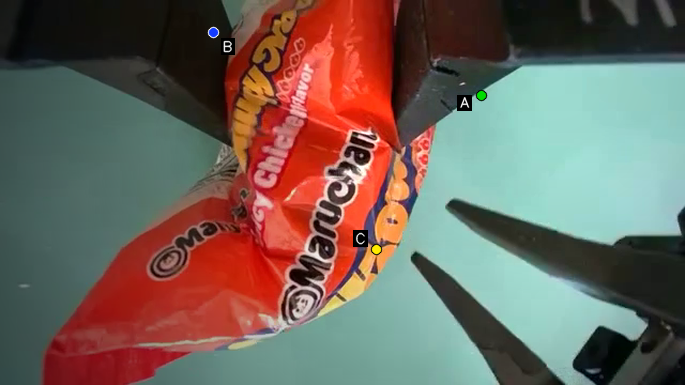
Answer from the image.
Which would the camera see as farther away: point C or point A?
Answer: point A
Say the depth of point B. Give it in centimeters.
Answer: 8
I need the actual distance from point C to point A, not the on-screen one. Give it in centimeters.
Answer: 14
